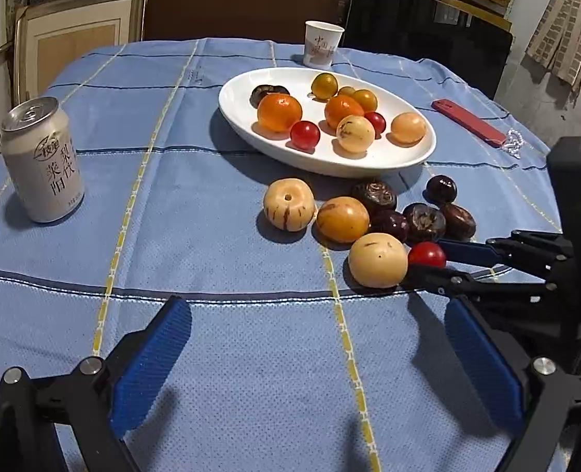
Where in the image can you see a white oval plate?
(239, 114)

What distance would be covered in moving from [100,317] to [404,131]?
0.354 m

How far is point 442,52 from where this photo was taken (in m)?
1.245

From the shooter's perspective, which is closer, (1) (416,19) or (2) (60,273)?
(2) (60,273)

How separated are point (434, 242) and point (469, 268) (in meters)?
0.045

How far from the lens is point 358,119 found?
11.91 inches

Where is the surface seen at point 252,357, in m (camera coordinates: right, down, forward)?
(-0.023, 0.073, 0.181)

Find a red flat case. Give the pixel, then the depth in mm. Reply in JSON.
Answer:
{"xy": [470, 122], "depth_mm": 476}

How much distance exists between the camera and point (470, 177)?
0.356 m

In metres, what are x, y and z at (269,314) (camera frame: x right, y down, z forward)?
(-0.014, 0.051, 0.202)

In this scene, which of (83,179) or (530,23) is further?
(530,23)

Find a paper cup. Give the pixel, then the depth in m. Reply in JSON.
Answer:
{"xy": [322, 43], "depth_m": 0.492}

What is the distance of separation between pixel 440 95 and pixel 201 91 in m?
0.472

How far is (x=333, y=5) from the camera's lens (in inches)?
43.86

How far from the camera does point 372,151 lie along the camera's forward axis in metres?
0.338

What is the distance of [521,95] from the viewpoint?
133.4cm

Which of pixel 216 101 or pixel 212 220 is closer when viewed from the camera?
pixel 212 220

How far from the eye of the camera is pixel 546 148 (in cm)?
44.0

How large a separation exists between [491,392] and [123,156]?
336 millimetres

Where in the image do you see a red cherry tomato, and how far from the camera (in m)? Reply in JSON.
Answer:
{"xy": [427, 255], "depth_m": 0.223}

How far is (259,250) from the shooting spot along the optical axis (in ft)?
0.777
